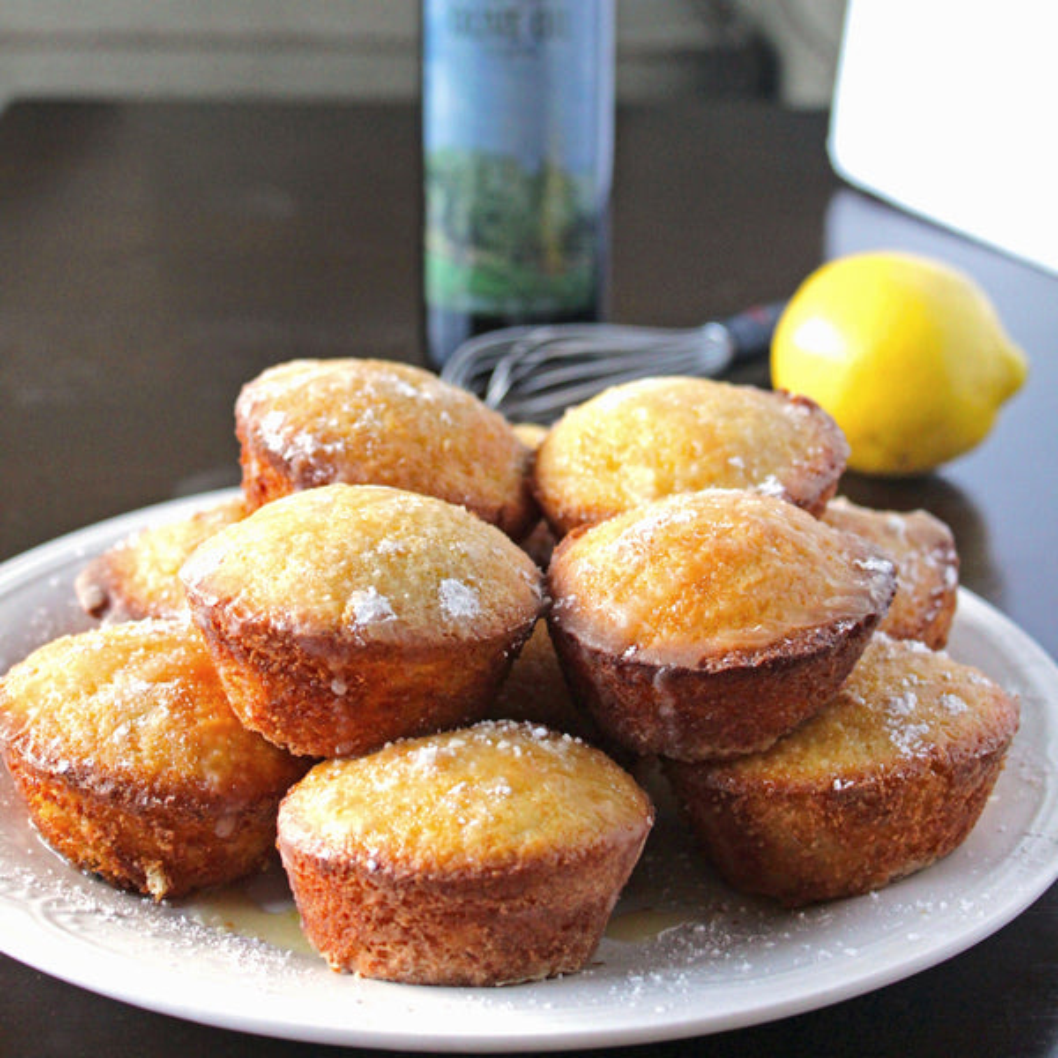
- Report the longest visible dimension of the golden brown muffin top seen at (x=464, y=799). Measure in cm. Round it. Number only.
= 7
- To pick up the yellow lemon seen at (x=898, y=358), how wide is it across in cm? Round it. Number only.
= 7
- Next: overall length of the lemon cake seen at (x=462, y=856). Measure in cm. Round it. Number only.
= 7
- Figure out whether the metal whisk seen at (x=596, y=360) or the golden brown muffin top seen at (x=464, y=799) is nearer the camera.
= golden brown muffin top
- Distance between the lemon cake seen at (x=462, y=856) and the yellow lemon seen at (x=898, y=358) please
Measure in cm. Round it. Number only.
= 28
